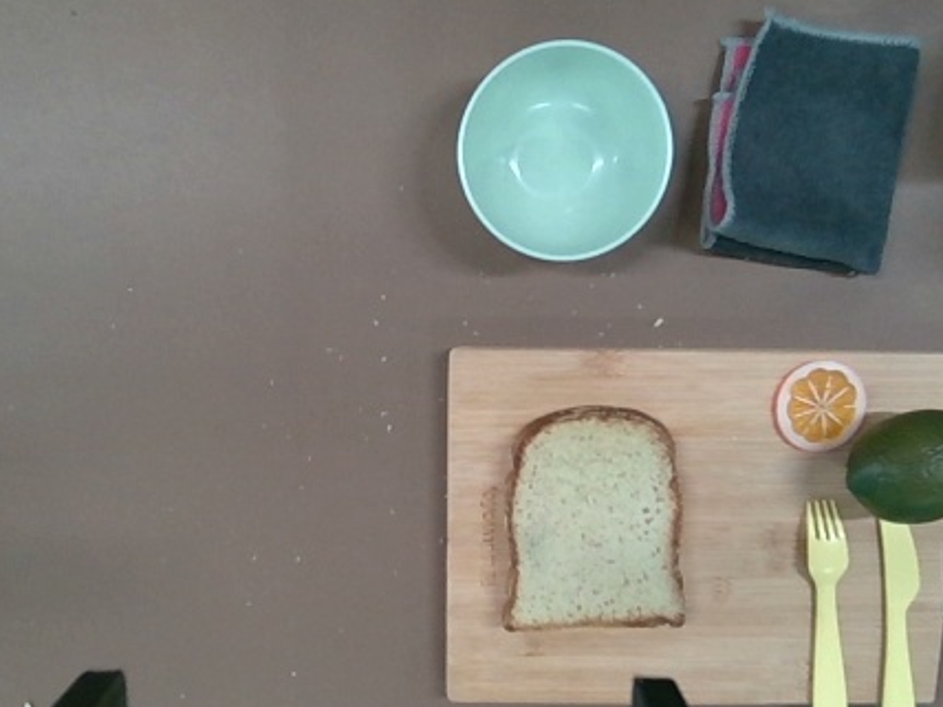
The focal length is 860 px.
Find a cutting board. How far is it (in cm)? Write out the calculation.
Location: (739, 648)
Edge pixels: (707, 704), (709, 351)
Size in pixels = √((709 - 707)² + (704 - 351)²) = 353 px
Real size ≈ 23.8 cm
Distance = focal length · real size / size in pixels = 860 · 23.8 / 353 = 58.0 cm
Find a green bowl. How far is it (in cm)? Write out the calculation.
Location: (567, 131)
Edge pixels: (488, 227), (642, 73)
Size in pixels = √((642 - 488)² + (227 - 73)²) = 218 px
Real size ≈ 11.8 cm
Distance = focal length · real size / size in pixels = 860 · 11.8 / 218 = 46.6 cm
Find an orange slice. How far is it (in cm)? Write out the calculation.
Location: (822, 399)
Edge pixels: (776, 405), (866, 405)
Size in pixels = 866 - 776 = 90 px
Real size ≈ 5.7 cm
Distance = focal length · real size / size in pixels = 860 · 5.7 / 90 = 54.5 cm
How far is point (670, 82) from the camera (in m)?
0.516
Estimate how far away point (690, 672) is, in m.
0.566
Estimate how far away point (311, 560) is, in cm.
56.7
